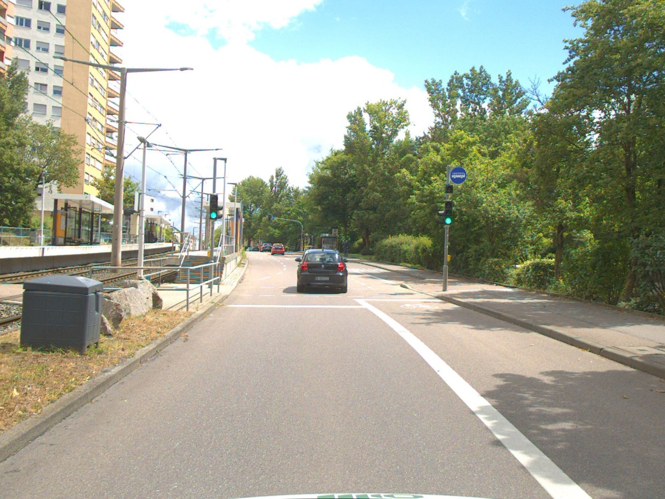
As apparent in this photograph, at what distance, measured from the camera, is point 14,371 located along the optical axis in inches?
268

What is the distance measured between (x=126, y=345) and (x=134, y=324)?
1.84 m

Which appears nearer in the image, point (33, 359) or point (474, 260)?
point (33, 359)

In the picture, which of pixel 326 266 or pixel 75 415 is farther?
pixel 326 266

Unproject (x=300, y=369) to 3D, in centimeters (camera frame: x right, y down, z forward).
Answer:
(-40, 144, 842)

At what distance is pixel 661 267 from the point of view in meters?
14.4

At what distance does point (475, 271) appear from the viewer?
31999mm

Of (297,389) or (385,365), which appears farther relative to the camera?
(385,365)

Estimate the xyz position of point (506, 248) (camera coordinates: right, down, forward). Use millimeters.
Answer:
(7838, -35, 30139)

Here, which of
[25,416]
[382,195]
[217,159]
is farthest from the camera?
[382,195]

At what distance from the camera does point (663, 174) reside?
1697 centimetres

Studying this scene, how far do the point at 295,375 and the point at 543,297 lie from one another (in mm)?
13574

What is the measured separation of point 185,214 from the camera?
6255 cm

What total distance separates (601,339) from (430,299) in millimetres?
9639

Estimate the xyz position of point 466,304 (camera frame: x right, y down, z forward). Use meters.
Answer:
(3.61, 1.41, 18.13)

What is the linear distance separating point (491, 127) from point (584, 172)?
55.7 meters

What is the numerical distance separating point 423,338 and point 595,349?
109 inches

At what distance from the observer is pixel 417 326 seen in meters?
13.2

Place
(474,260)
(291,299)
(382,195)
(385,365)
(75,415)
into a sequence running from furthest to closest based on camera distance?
(382,195) → (474,260) → (291,299) → (385,365) → (75,415)

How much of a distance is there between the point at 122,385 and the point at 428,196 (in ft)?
93.3

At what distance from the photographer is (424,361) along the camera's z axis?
9110 millimetres

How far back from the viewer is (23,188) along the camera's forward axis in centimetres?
5298

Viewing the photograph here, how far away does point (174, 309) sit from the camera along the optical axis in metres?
14.7
